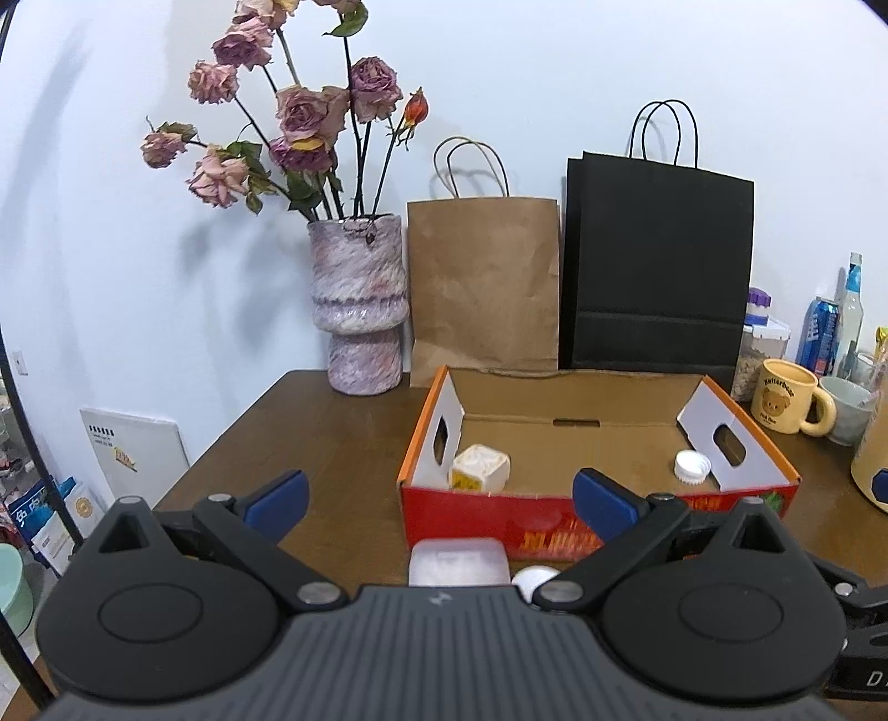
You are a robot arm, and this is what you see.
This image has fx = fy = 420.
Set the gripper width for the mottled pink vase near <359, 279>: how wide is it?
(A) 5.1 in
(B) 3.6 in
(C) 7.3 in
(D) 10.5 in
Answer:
A
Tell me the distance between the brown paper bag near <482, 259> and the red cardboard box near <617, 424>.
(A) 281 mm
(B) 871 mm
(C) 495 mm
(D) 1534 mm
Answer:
A
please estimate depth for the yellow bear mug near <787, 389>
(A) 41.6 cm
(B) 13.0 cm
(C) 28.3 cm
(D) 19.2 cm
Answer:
A
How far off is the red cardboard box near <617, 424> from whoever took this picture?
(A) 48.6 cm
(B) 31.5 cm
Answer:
A
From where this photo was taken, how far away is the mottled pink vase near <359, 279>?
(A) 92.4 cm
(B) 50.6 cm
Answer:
B
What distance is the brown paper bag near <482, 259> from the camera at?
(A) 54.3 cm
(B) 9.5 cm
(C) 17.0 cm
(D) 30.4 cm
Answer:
A
